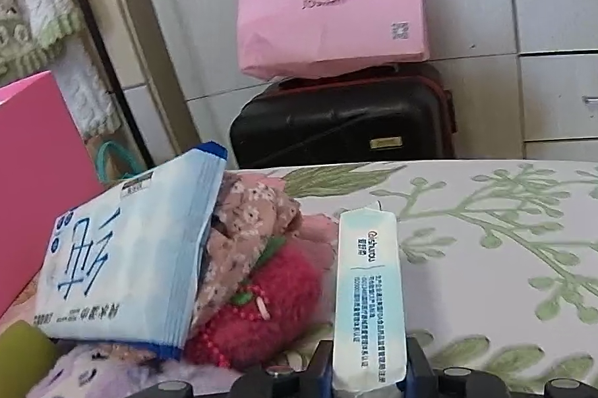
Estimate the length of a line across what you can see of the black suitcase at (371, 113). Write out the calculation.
True size ≈ 36.5 cm
Edges: (233, 121), (452, 109)
Apparent size = √((452 - 233)² + (121 - 109)²) = 219 px
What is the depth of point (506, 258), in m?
0.216
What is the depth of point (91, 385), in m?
0.145
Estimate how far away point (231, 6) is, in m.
0.856
